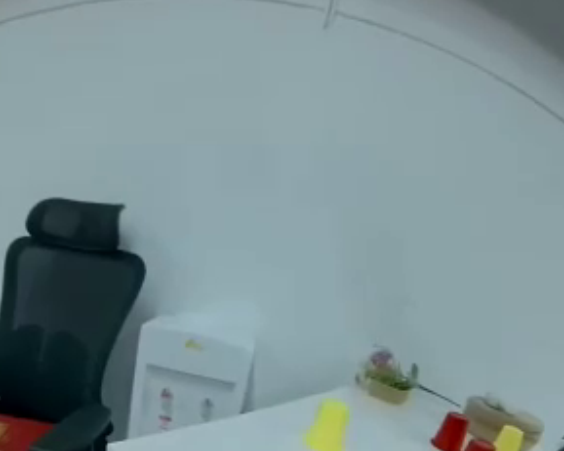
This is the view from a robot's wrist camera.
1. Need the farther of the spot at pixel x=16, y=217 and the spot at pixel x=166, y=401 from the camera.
spot at pixel x=16, y=217
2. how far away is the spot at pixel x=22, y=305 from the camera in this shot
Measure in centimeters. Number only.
72.6
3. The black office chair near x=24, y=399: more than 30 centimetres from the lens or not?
yep
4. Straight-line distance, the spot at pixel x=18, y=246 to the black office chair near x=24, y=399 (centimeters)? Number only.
52.3
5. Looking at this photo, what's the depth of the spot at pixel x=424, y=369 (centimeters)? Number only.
98.5
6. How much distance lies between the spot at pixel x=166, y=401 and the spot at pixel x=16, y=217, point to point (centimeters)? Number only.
102.1
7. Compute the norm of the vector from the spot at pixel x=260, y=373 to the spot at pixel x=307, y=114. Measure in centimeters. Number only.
95.7
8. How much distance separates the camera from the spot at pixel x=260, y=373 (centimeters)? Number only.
93.7
